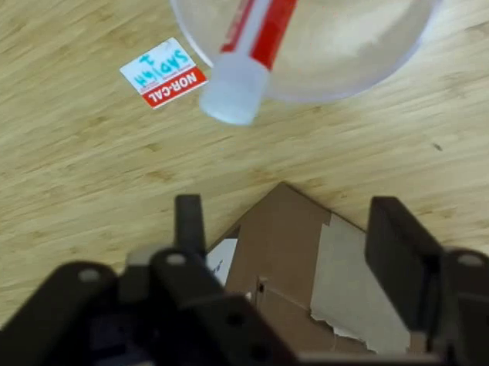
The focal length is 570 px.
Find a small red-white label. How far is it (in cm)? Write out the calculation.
Position in the image: (163, 73)
Edges: (149, 51), (177, 98)
Size in pixels = sqrt((177 - 149)^2 + (98 - 51)^2) = 55 px
Actual size: about 3.8 cm
Depth = focal length * actual size / size in pixels = 570 * 3.8 / 55 = 39.4 cm
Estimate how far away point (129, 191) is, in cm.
47.2
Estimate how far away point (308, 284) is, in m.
0.363
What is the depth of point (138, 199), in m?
0.475
